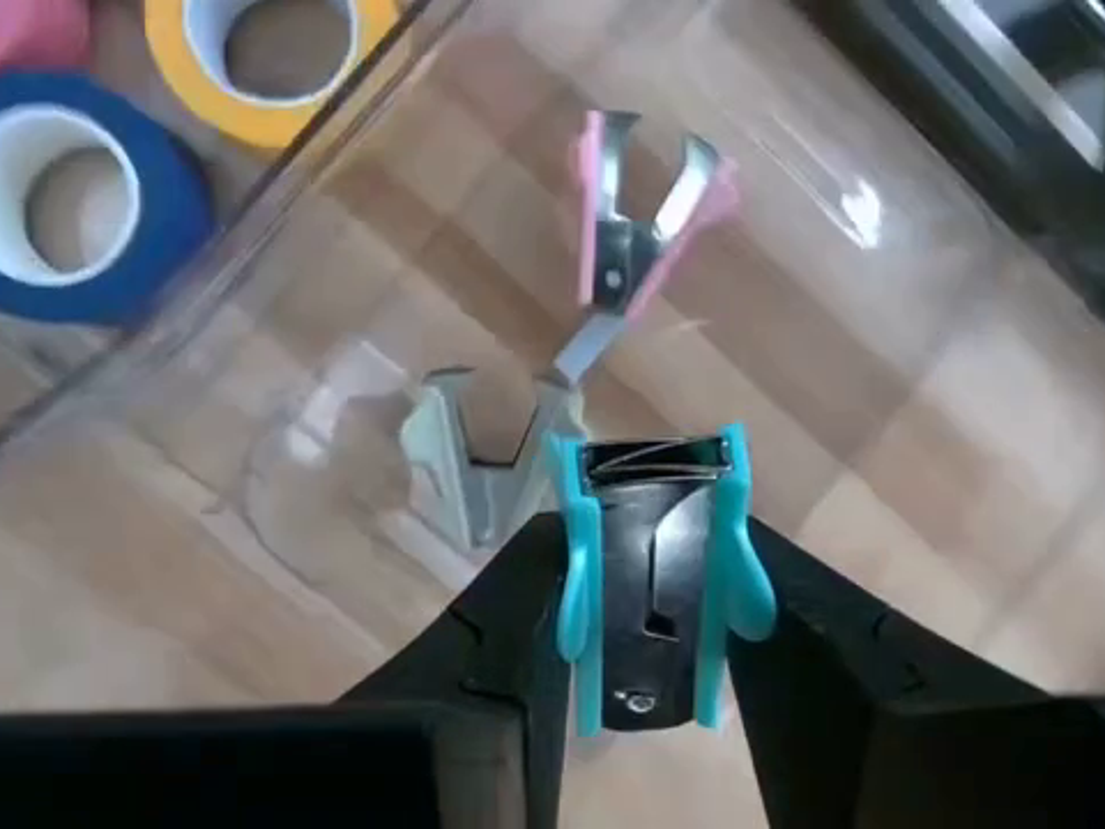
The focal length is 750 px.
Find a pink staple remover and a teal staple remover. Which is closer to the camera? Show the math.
Pink staple remover: pixel (631, 249), depth ≈ 21.5 cm
Teal staple remover: pixel (668, 588), depth ≈ 9.9 cm
Comparison: 9.9 < 21.5
Closer to the camera: teal staple remover
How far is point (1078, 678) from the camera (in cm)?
26.5
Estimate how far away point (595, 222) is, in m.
0.21
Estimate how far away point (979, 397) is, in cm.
25.1
